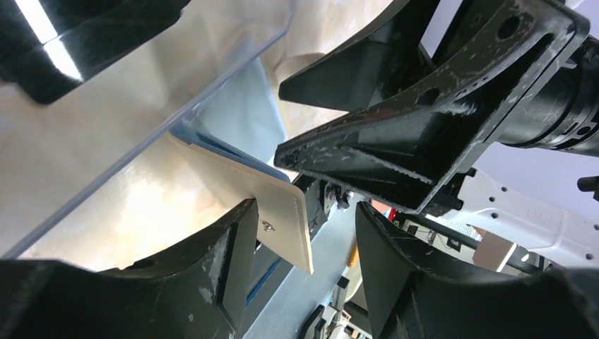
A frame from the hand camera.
How much extra depth does the point at (543, 159) have over the point at (92, 14) in centimetres? Answer: 46.7
please estimate depth for the point at (505, 37)
Answer in centimetres. Answer: 10.3
Depth reading at the point at (244, 195) in centimetres? Answer: 15.9
How far are the point at (543, 159) and the point at (92, 14) from each other in centimetres? Answer: 70.7
Give me the range from the camera to the point at (205, 170). Answer in centimetres. Answer: 16.2
Tell me the distance from the viewpoint to the point at (409, 268). Answer in centimetres. Answer: 7.2
Work out how far the point at (217, 179) is from the camera's viewpoint. Answer in centimetres. Answer: 16.4
I'm wondering how far the point at (217, 179) is from the point at (244, 195). Answer in centimetres. Answer: 1.9
